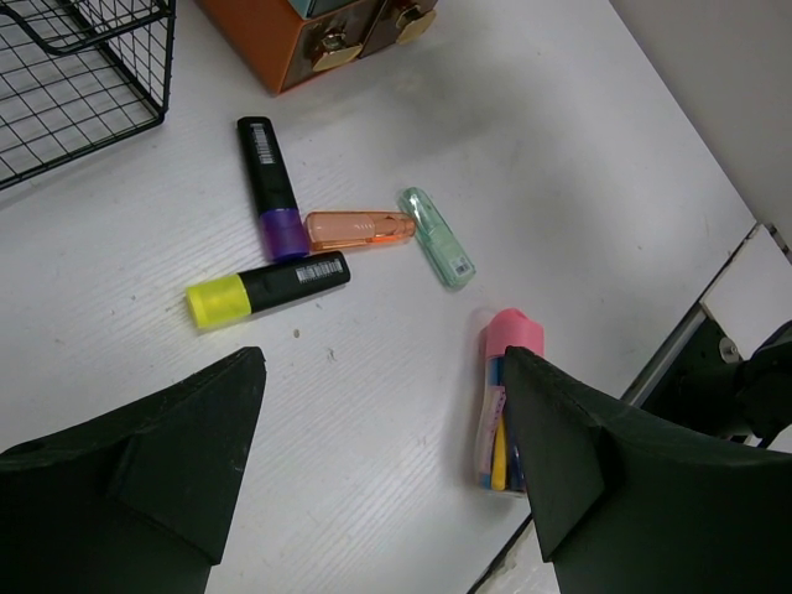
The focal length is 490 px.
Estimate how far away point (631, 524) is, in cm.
6.7
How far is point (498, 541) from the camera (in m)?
0.340
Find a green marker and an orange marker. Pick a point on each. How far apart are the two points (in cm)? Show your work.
Green marker: pixel (437, 238), depth ≈ 37.1 cm
Orange marker: pixel (359, 228), depth ≈ 34.3 cm
Gap across the image ≈ 5.7 cm
Depth gap = 37.1 - 34.3 = 2.8 cm
Total distance = sqrt(gap across the image^2 + depth gap^2) = sqrt(5.7^2 + 2.8^2) = 6.4 cm
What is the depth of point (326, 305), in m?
0.332
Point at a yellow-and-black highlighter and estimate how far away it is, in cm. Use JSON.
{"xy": [266, 287], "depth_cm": 30.1}
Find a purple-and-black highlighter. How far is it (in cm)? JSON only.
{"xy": [272, 186], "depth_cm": 32.1}
